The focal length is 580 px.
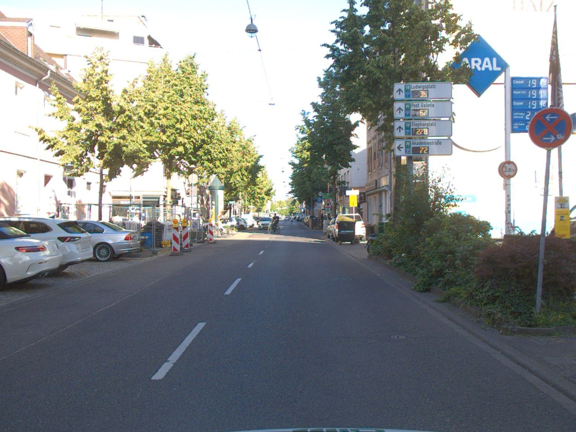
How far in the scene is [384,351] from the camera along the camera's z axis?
680 cm

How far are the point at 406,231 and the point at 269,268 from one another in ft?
14.3

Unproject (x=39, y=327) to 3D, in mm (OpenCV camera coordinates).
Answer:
(-3638, 1552, 8660)

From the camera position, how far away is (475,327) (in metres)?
8.03

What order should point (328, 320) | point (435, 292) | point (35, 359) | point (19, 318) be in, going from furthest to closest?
point (435, 292)
point (19, 318)
point (328, 320)
point (35, 359)

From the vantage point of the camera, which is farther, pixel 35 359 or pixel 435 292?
pixel 435 292

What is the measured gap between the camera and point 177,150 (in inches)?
1334

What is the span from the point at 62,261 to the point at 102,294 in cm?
192

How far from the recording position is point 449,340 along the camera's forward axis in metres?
7.36

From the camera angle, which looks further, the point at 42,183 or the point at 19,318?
the point at 42,183

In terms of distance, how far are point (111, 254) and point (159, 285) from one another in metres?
7.56

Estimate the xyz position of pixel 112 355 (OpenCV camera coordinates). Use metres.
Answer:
(-2.00, 1.51, 6.72)

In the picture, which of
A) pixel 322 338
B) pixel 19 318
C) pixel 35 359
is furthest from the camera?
pixel 19 318

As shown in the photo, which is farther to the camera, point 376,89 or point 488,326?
point 376,89

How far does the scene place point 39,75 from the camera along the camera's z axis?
28.8 metres

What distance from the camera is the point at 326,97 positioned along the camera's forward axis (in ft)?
149

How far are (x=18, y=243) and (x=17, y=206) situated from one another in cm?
1565

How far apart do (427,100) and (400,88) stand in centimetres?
91

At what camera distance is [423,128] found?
18.1 metres

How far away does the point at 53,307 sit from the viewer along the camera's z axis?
10519 millimetres

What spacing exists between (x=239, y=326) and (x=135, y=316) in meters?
1.99

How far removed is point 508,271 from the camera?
8806mm

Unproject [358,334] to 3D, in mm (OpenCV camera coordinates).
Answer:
(934, 1500, 7687)
